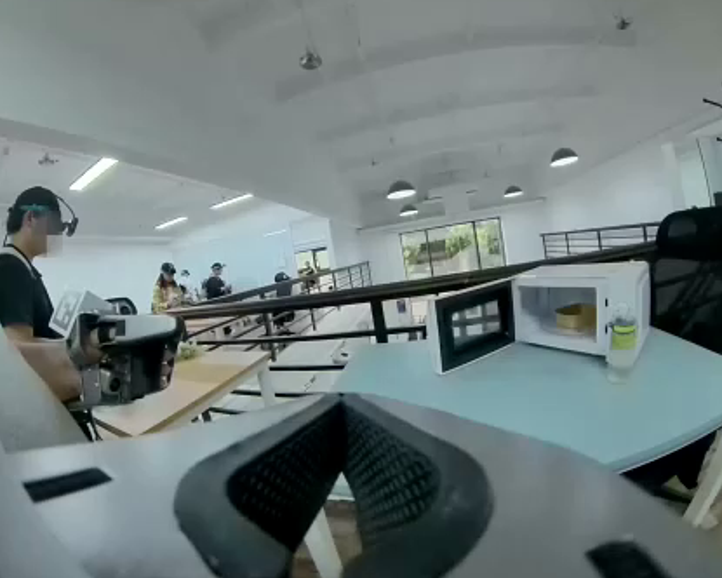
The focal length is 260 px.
which one closer to camera, the surface at column 454, row 120 or the surface at column 409, row 68? Tell me briefly.
Answer:
Should be the surface at column 409, row 68.
which one closer to camera, the surface at column 547, row 46 or the surface at column 451, row 298? Tell me briefly.
Answer:
Should be the surface at column 451, row 298.
which one closer to camera, the surface at column 402, row 110 or the surface at column 218, row 61? Tell me briefly.
Answer:
Should be the surface at column 218, row 61.
What's the depth to the surface at column 453, row 86? In metres, please. A rough figure will do. Tell me briefly.
Answer:
3.2 metres, roughly.
